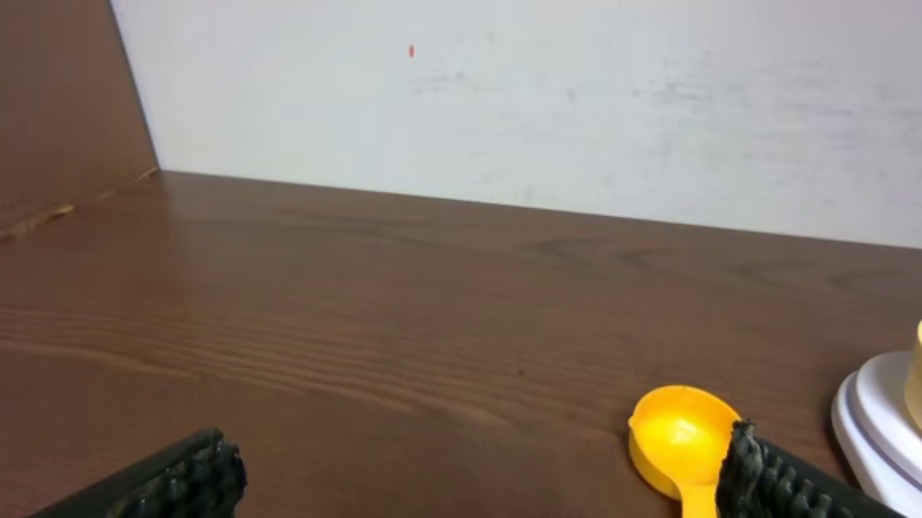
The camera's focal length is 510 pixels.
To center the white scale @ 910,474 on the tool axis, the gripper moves 225 millimeters to the right and 135 millimeters down.
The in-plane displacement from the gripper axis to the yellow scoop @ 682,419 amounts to 127 millimeters to the right and 149 millimeters down.
